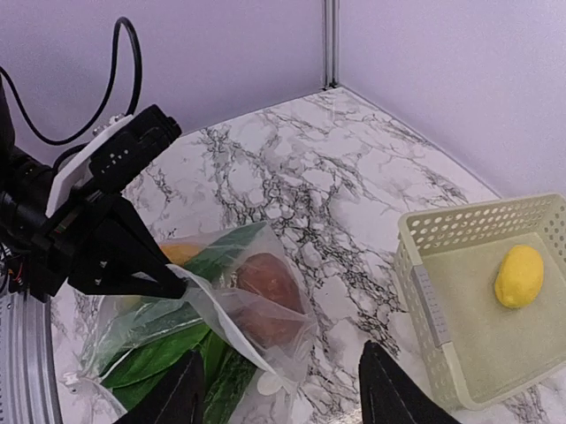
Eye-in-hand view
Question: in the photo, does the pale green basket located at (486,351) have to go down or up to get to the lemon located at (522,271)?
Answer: up

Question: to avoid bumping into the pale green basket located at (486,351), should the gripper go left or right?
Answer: left

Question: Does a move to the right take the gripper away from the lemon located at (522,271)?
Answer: nope

